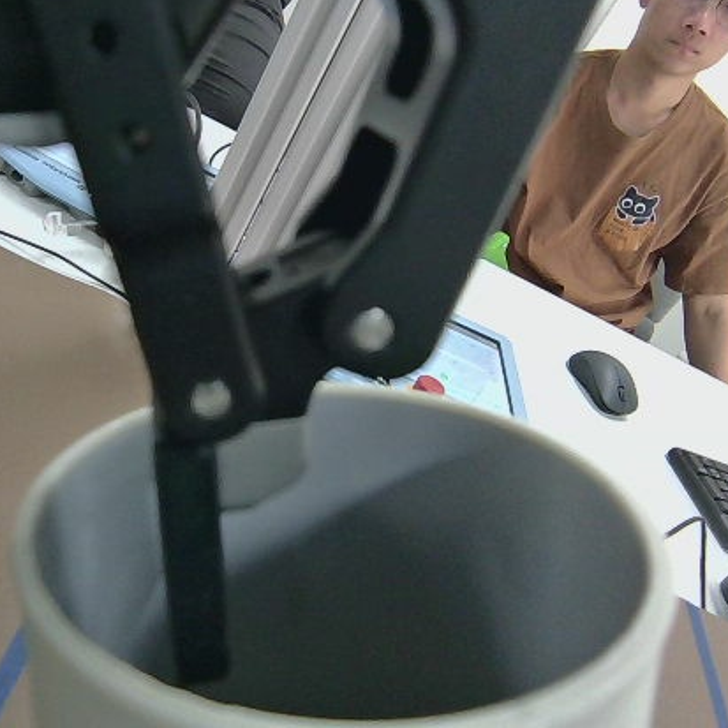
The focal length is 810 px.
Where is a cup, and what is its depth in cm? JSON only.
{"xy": [436, 570], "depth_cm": 14.1}
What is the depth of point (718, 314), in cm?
147.4
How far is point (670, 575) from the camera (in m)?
0.100
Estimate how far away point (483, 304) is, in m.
1.101
